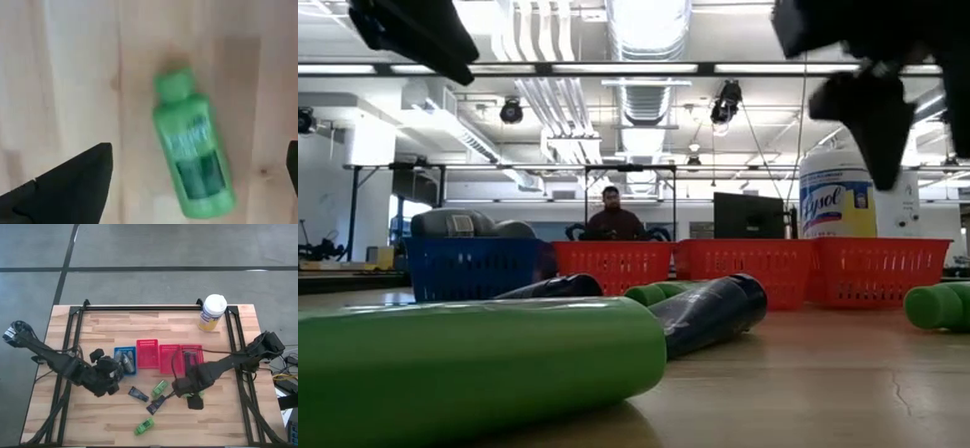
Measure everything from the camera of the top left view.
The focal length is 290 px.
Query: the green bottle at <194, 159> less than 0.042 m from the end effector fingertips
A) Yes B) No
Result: B
